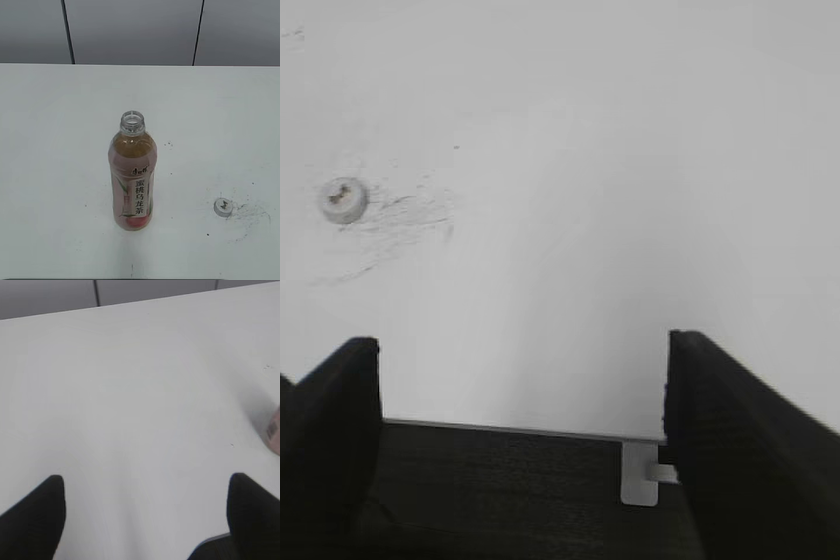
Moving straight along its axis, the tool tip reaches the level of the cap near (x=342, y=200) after 25 centimetres.
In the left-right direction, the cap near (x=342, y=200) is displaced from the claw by 11 centimetres left.
